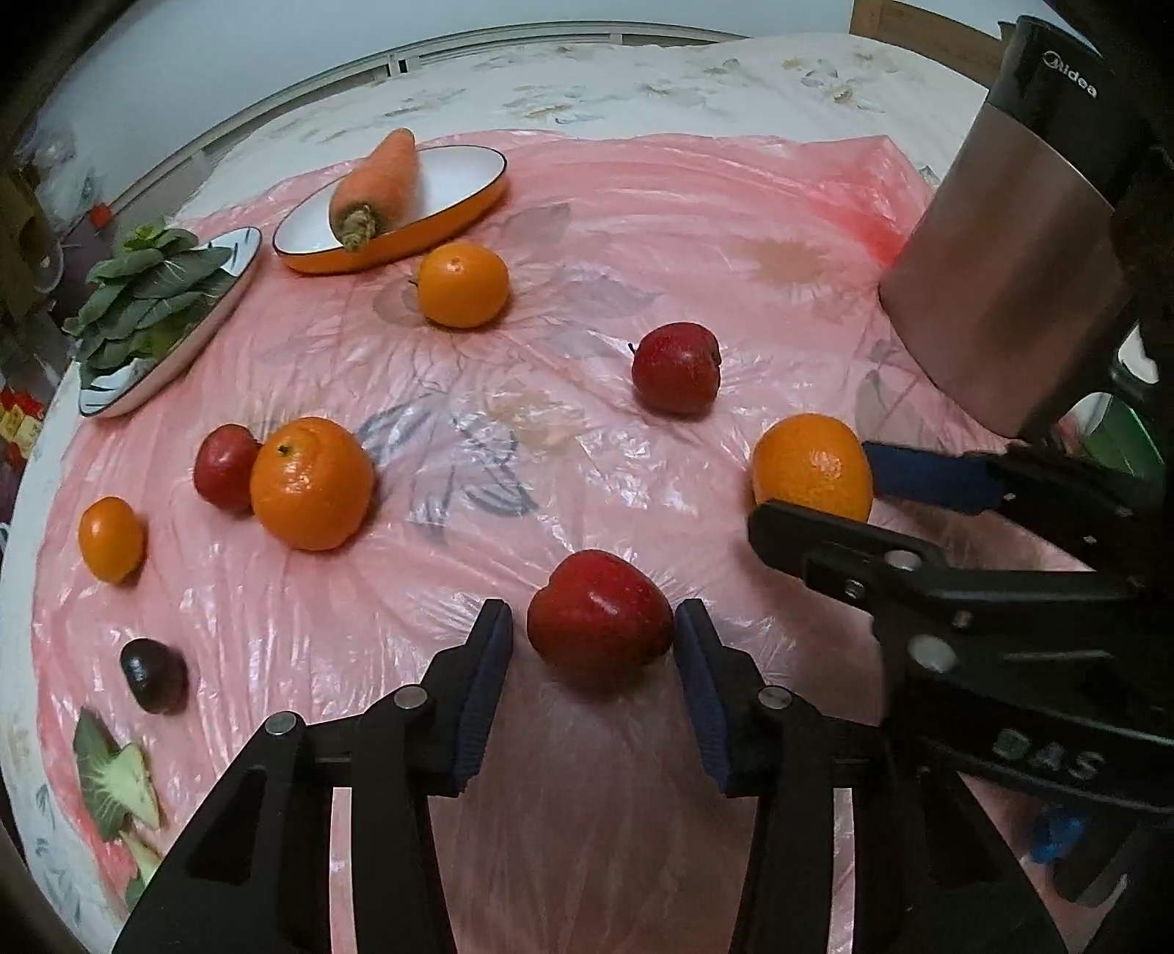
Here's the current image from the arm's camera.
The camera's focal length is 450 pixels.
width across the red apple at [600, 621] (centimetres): 3.1
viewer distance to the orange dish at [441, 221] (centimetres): 20.8
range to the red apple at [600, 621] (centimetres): 9.7
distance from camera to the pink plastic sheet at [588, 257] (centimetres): 20.1
